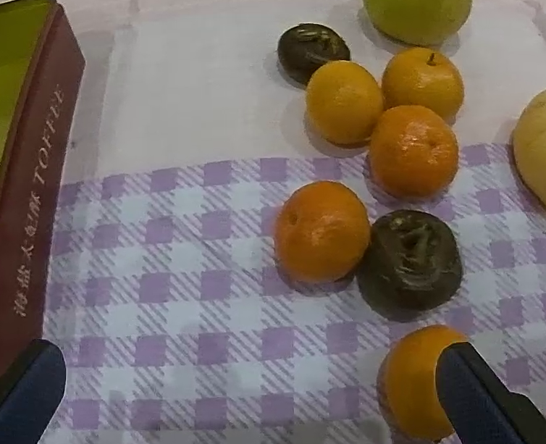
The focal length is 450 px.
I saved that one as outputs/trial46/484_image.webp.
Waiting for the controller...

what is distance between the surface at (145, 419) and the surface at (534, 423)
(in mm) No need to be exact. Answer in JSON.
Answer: {"result_mm": 137}
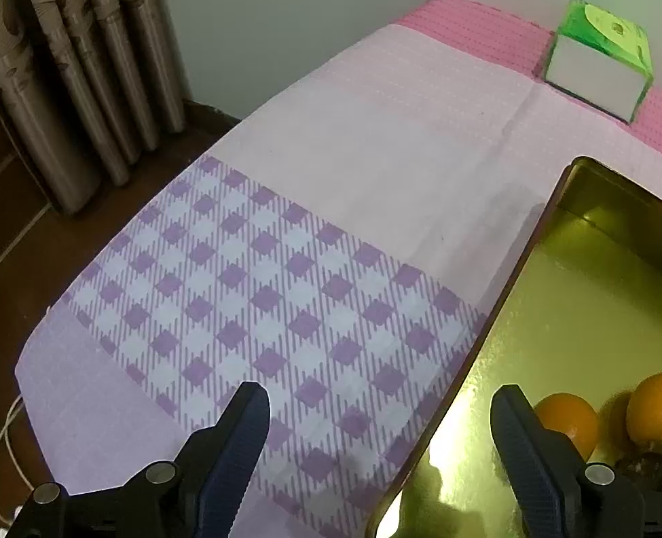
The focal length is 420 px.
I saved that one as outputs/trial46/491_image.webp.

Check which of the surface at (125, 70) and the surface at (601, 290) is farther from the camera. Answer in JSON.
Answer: {"result": "surface at (125, 70)"}
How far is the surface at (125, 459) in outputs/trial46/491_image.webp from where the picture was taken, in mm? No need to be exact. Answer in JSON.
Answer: {"result_mm": 173}
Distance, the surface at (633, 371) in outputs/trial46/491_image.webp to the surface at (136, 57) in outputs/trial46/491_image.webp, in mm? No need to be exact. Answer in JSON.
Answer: {"result_mm": 1070}
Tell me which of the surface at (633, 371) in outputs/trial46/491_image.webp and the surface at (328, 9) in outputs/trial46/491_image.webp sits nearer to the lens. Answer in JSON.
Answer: {"result": "surface at (633, 371) in outputs/trial46/491_image.webp"}
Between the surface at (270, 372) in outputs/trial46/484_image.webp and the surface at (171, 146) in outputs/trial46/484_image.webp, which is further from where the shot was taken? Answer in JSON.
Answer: {"result": "surface at (171, 146) in outputs/trial46/484_image.webp"}
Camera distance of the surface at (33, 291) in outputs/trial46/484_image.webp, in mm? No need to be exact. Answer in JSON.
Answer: {"result_mm": 168}
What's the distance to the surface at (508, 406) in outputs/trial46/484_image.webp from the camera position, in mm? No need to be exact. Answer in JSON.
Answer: {"result_mm": 77}
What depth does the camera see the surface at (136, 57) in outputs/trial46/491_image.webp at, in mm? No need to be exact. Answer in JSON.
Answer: {"result_mm": 829}
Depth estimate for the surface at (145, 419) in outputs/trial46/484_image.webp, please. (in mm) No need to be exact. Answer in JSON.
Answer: {"result_mm": 156}
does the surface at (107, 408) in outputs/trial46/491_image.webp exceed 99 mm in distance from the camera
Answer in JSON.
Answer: {"result": true}
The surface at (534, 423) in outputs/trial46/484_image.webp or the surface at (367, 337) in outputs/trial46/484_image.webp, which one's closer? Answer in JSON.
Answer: {"result": "surface at (534, 423) in outputs/trial46/484_image.webp"}
